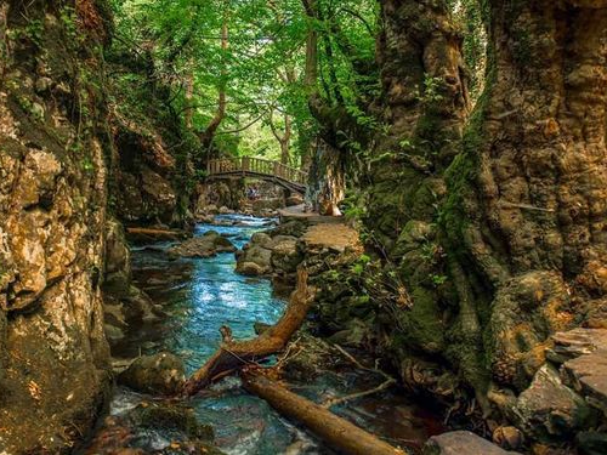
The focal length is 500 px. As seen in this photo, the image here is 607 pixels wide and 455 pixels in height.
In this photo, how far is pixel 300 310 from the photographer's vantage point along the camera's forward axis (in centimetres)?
808

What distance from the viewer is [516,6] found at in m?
5.53

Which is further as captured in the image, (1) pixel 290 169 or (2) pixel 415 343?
(1) pixel 290 169

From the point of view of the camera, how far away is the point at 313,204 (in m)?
22.9

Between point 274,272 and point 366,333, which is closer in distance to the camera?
point 366,333

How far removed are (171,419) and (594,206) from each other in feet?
18.1

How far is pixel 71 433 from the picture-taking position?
5449 millimetres

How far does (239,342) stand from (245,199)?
37.7m

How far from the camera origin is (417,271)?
7.21m

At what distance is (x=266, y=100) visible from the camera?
28.7 m

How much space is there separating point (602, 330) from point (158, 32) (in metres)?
20.3

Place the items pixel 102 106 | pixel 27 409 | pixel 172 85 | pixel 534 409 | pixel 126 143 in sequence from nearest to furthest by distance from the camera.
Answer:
pixel 534 409
pixel 27 409
pixel 102 106
pixel 126 143
pixel 172 85

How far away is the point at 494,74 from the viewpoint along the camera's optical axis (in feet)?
20.0

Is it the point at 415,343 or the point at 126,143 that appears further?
the point at 126,143

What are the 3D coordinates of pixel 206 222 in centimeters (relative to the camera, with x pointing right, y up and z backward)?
(-565, 29, -2975)

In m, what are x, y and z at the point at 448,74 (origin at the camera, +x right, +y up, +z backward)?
(2.52, 2.65, -8.48)

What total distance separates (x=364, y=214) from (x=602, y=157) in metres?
4.13

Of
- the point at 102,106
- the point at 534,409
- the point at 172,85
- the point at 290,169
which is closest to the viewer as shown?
the point at 534,409

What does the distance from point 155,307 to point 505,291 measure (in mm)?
8310

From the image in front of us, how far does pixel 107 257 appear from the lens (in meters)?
10.6

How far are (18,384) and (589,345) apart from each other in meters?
5.48

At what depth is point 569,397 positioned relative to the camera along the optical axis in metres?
4.15

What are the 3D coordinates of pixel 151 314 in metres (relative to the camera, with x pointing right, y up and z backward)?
(-3.31, -1.91, -11.10)
